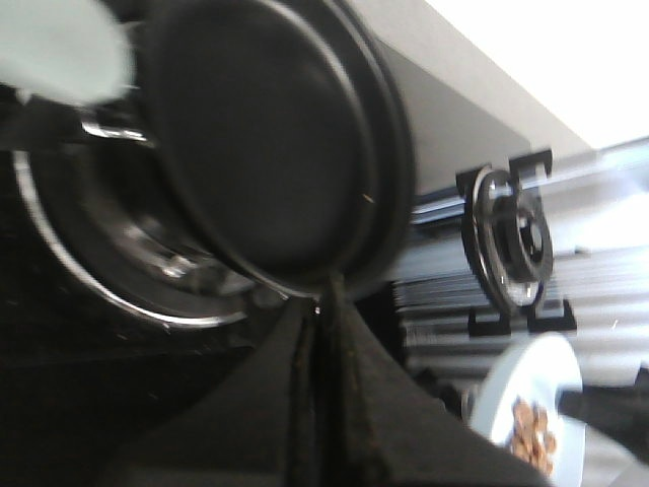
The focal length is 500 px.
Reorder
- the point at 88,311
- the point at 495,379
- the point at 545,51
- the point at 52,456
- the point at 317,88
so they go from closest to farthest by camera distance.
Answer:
the point at 52,456
the point at 88,311
the point at 317,88
the point at 495,379
the point at 545,51

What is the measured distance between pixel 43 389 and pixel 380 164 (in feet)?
0.630

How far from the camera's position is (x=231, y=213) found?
21.3cm

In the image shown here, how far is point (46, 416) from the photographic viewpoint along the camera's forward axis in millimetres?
200

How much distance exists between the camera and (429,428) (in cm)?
6.7

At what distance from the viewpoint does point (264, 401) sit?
2.88 inches

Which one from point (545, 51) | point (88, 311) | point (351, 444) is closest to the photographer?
point (351, 444)

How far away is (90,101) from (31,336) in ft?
0.374

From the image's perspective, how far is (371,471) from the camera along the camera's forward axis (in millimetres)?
60

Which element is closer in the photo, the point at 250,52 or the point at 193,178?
the point at 193,178

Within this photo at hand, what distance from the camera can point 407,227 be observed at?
258mm

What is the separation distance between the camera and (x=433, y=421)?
0.070 meters

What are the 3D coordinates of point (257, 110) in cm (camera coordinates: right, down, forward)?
(-3.3, -5.4, 24.3)

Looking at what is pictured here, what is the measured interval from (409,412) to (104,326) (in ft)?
0.617

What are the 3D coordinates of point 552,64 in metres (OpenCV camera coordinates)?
(0.344, -0.237, 0.760)

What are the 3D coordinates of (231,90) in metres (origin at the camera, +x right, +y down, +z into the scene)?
(-0.044, -0.061, 0.233)

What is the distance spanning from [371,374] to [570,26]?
0.715 meters

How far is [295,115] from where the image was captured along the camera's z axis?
263 mm

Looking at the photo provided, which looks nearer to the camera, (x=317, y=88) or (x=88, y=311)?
(x=88, y=311)

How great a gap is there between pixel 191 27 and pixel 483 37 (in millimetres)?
554

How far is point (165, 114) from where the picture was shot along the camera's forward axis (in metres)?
0.192

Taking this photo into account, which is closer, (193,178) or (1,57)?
(1,57)
